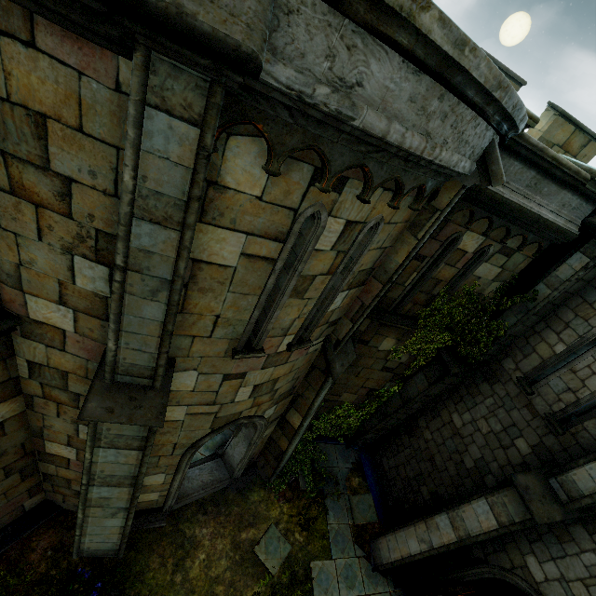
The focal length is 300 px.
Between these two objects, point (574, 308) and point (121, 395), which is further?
point (574, 308)

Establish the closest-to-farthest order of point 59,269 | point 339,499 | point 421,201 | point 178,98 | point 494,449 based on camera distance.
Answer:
point 178,98 < point 59,269 < point 421,201 < point 494,449 < point 339,499

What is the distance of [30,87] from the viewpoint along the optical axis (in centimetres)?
229

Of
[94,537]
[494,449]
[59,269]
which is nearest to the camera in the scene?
[59,269]

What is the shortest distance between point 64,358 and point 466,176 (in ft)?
20.2

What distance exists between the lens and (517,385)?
24.5 feet

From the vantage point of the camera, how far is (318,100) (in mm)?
2223

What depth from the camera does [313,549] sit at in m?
8.42

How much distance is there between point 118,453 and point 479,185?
7.69 meters

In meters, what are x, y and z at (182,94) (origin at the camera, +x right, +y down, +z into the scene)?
(-0.79, -1.39, 2.04)

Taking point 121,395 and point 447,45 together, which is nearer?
point 447,45

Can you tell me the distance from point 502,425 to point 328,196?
25.6ft

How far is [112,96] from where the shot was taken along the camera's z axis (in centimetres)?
226

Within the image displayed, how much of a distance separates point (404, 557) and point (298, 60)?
424 inches

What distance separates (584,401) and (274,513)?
826 centimetres

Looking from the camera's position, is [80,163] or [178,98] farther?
[80,163]

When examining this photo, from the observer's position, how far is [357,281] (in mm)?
4984

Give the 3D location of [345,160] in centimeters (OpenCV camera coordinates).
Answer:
(46, -132, 287)

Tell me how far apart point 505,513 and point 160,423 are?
728 cm

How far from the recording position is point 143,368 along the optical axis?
154 inches

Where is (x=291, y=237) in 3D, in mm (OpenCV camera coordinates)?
(-78, -671, 3328)

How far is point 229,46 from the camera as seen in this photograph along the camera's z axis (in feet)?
5.29

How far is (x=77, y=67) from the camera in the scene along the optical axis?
2180 mm
